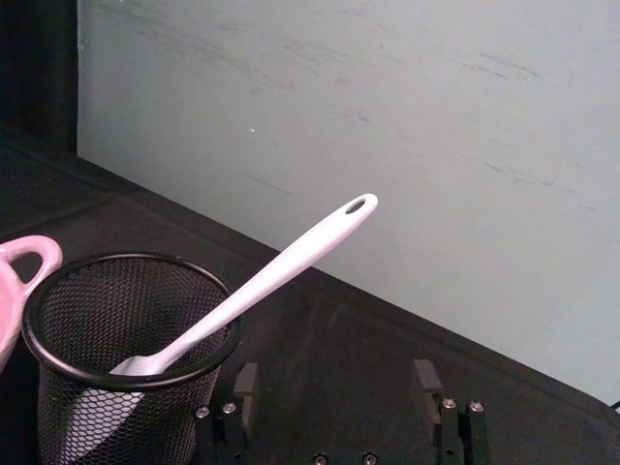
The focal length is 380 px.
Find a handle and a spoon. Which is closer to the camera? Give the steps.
Handle: pixel (327, 232), depth ≈ 17.5 cm
Spoon: pixel (104, 417), depth ≈ 15.0 cm
Compare the depths: 15.0 < 17.5
Closer to the camera: spoon
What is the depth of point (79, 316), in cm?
19.0
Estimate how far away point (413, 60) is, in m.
0.609
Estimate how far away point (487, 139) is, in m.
0.616
